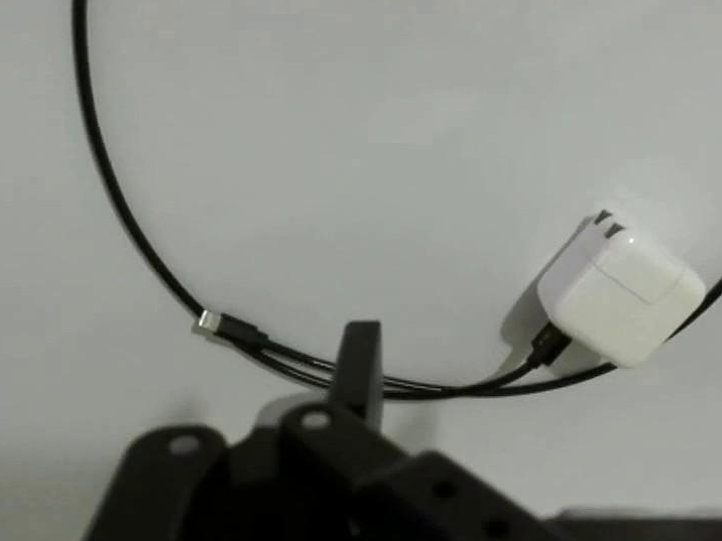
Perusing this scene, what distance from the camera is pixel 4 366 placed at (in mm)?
307

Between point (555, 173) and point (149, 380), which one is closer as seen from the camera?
point (555, 173)

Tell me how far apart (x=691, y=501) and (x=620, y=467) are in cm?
4.6

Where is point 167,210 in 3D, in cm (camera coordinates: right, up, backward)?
(-6.8, 2.2, -27.7)

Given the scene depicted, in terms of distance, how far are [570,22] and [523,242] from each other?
0.083m

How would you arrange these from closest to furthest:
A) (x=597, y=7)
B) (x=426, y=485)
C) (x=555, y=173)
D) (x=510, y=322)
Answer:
(x=426, y=485), (x=597, y=7), (x=555, y=173), (x=510, y=322)

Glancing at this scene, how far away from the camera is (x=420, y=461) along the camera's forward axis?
0.097 meters

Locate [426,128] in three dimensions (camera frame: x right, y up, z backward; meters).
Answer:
(0.024, 0.051, -0.263)

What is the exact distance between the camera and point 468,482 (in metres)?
0.093

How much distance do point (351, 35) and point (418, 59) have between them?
2.4 centimetres

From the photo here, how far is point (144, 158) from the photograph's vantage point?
0.268 metres

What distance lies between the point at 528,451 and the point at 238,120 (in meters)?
0.192

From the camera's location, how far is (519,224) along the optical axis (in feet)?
0.919

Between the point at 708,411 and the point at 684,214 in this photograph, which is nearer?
the point at 684,214

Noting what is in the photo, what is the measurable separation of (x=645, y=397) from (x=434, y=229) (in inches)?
5.05

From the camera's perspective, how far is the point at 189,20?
0.248 metres

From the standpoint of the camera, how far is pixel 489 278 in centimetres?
29.0

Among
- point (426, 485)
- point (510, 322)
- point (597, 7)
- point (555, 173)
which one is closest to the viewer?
point (426, 485)

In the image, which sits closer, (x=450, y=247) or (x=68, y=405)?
(x=450, y=247)

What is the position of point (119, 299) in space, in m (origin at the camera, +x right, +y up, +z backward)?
(-0.090, -0.011, -0.294)

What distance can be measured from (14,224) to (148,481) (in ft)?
0.670

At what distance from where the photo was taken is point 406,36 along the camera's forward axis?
9.84 inches

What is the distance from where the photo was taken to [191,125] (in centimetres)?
26.3
